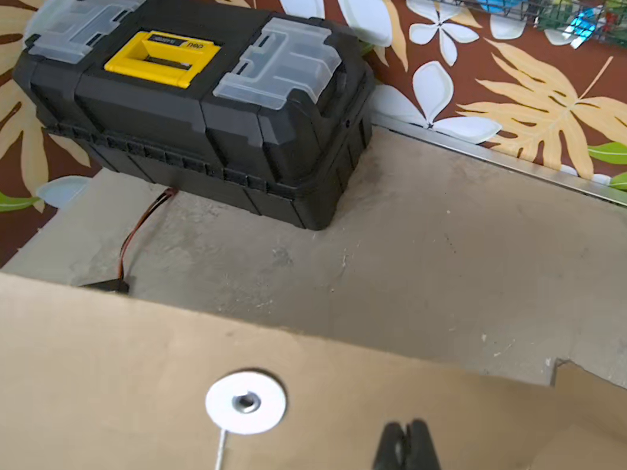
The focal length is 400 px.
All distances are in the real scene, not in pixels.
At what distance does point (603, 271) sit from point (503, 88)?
25.2cm

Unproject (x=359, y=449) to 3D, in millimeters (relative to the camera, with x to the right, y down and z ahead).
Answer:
(17, 69, 140)

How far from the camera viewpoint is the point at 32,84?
551 mm

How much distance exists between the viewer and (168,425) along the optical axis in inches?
5.63

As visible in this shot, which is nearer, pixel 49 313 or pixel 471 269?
pixel 49 313

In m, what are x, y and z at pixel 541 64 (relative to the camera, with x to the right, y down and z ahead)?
(0.274, -0.193, 0.425)

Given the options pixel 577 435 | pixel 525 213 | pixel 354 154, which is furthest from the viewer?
pixel 354 154

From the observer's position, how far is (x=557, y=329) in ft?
1.333

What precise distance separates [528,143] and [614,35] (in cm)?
30.7

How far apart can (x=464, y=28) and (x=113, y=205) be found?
546 mm

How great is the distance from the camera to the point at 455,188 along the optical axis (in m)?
0.530

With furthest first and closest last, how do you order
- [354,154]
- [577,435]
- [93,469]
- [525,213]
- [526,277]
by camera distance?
1. [354,154]
2. [525,213]
3. [526,277]
4. [577,435]
5. [93,469]

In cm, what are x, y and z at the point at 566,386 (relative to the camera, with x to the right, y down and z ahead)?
(26.4, 14.9, 37.5)

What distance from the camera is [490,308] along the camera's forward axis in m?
0.438

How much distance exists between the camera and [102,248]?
62.4cm

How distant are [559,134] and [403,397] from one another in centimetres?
50.1

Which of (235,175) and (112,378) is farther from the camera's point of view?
(235,175)

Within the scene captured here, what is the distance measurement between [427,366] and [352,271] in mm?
391

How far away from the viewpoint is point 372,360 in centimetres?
12.1

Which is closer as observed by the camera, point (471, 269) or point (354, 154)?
point (471, 269)

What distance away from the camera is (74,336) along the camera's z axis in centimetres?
13.0

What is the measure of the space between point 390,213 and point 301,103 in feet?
0.638

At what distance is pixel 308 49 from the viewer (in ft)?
1.465
